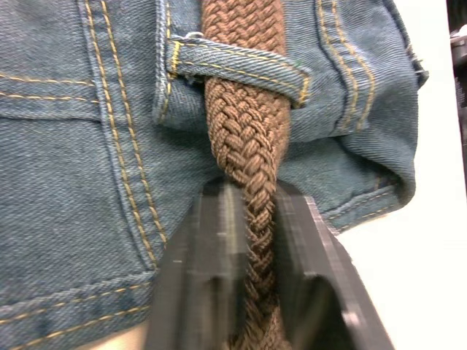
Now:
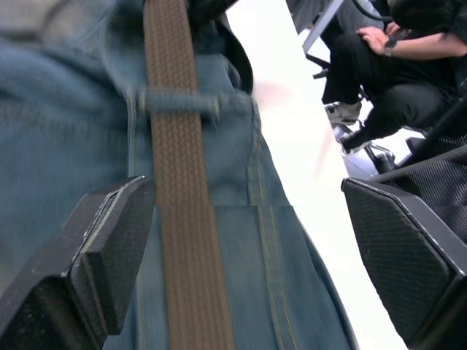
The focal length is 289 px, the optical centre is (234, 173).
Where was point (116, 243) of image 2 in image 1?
on the gripper
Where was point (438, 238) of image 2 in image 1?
on the gripper
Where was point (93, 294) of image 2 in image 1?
on the gripper
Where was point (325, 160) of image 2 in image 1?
out of view
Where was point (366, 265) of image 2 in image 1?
on the gripper
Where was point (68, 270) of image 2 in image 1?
on the gripper
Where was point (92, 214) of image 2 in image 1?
on the gripper
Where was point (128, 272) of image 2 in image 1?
on the gripper
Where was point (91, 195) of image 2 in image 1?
on the gripper
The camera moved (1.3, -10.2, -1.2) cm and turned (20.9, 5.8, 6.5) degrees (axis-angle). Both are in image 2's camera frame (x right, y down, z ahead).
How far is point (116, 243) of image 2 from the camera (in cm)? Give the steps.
Same point in image 1: it moves with the camera, so can't triangulate
Depth ≈ 6.6 cm
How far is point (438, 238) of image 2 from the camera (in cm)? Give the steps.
Same point in image 1: it moves with the camera, so can't triangulate
Depth ≈ 6.3 cm
